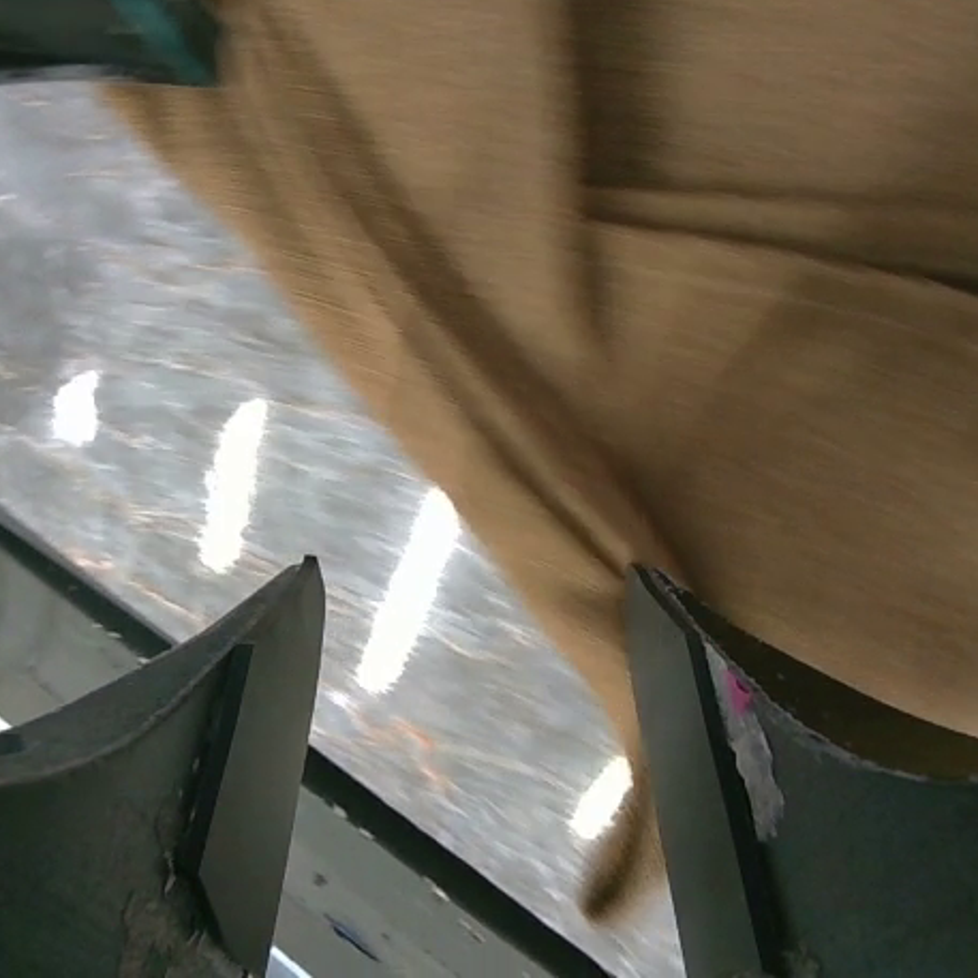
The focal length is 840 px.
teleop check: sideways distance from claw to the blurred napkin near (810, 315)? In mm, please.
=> right by 58 millimetres
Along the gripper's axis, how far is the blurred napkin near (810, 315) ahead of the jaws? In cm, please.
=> 3.1 centimetres
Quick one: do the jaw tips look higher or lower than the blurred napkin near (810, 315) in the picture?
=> lower
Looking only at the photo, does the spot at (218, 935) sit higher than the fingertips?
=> no
